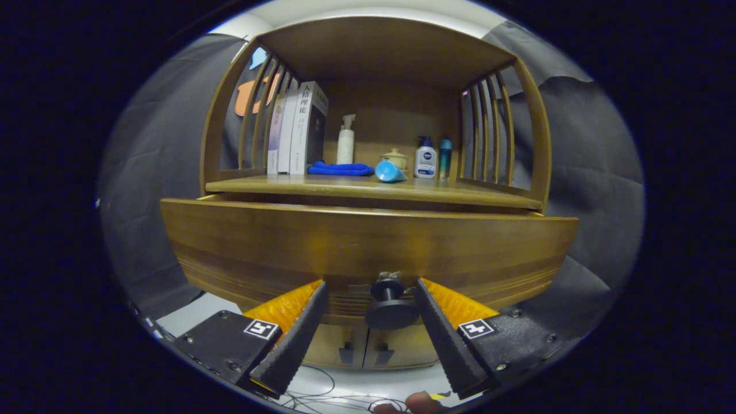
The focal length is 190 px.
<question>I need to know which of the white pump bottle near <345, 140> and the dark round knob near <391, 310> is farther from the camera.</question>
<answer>the white pump bottle</answer>
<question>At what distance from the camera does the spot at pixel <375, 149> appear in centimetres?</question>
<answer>56.2 cm</answer>
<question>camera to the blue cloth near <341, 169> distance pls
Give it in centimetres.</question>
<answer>43.7 cm</answer>
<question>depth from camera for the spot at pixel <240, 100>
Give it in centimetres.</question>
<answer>64.8 cm</answer>
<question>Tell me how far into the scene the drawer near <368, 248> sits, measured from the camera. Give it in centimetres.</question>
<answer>13.7 cm</answer>
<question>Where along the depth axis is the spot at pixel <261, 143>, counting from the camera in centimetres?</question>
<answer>34.2 cm</answer>
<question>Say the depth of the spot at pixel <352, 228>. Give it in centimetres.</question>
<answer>13.3 cm</answer>
